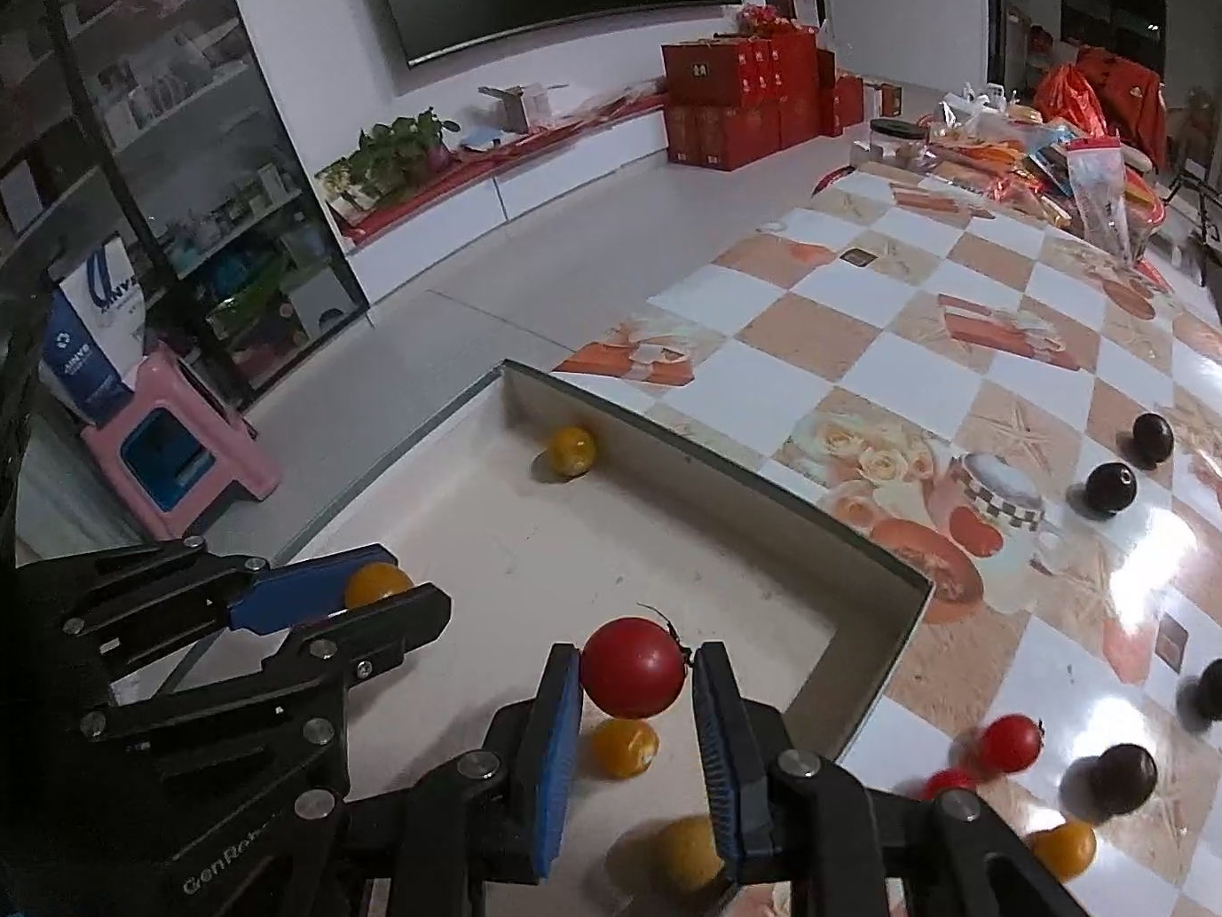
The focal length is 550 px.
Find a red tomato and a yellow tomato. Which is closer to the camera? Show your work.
Red tomato: pixel (630, 661), depth ~ 11.1 cm
Yellow tomato: pixel (571, 449), depth ~ 22.7 cm
Compare the depths: 11.1 < 22.7
Closer to the camera: red tomato
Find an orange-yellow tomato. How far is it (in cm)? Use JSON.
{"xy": [374, 581], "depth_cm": 14.9}
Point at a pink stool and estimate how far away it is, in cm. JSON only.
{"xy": [171, 449], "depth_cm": 100.7}
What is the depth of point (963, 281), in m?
0.298
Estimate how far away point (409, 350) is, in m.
1.348
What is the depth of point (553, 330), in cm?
127.5
